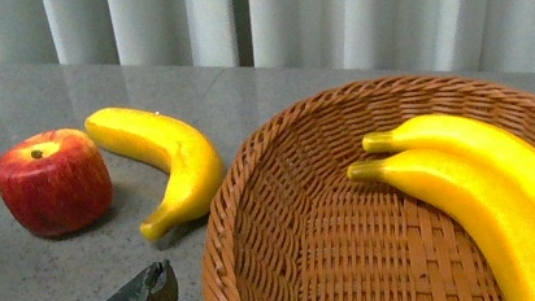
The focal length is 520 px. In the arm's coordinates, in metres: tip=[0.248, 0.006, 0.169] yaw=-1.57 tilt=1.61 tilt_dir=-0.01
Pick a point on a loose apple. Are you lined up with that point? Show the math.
Loose apple: at (51, 180)
Spot straight below the gripper: below the picture
Gap right in the picture ≈ -0.188 m
Gap up in the picture ≈ 0.206 m
Picture right, in the arm's axes = (cos(yaw), sin(yaw)) = (cos(-1.57), sin(-1.57)) = (0.001, -1.000)
Picture up, in the arm's axes = (-sin(yaw), cos(yaw)) = (1.000, 0.001)
Move = gap right × picture right + gap up × picture up = -0.188 × (0.001, -1.000) + 0.206 × (1.000, 0.001) = (0.206, 0.188) m
Target = tip + move = (0.248, 0.006) + (0.206, 0.188) = (0.454, 0.194) m
Length of the move = √(0.206² + 0.188²) = 0.279 m
Lined up (within 0.02 m)? 0.279 ≥ 0.02, so no
